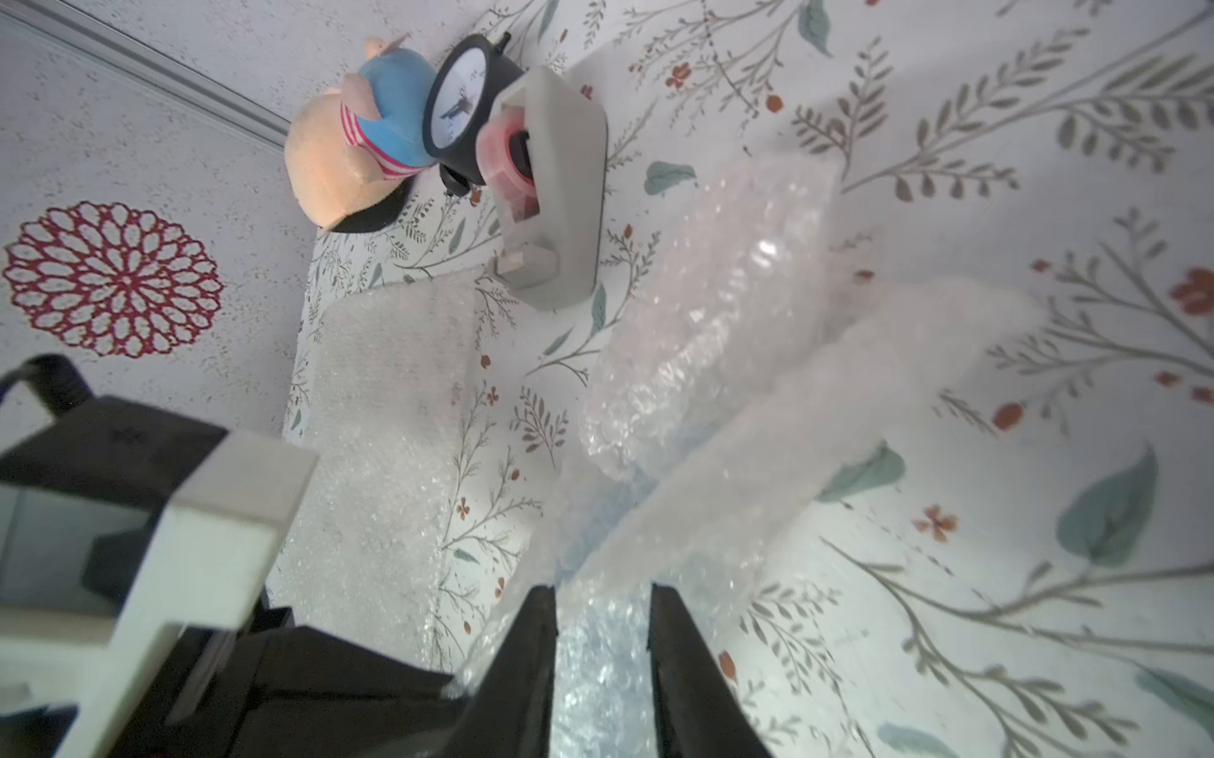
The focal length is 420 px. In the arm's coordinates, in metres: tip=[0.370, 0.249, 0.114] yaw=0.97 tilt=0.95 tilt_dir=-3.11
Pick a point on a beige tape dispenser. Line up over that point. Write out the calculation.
Beige tape dispenser: pixel (557, 190)
Going straight down, the gripper lands at: (759, 561)
Gap right in the picture ≈ -0.082 m
Gap up in the picture ≈ 0.172 m
Picture right, in the arm's axes = (cos(yaw), sin(yaw)) = (cos(0.97), sin(0.97)) = (0.565, 0.825)
Picture up, in the arm's axes = (-sin(yaw), cos(yaw)) = (-0.825, 0.565)
Move = gap right × picture right + gap up × picture up = -0.082 × (0.565, 0.825) + 0.172 × (-0.825, 0.565) = (-0.188, 0.030) m
Goal = tip + move = (0.370, 0.249) + (-0.188, 0.030) = (0.182, 0.279) m
Distance to move = √((-0.188)² + 0.030²) = 0.190 m
Already lined up (within 0.02 m)? 0.190 ≥ 0.02, so no
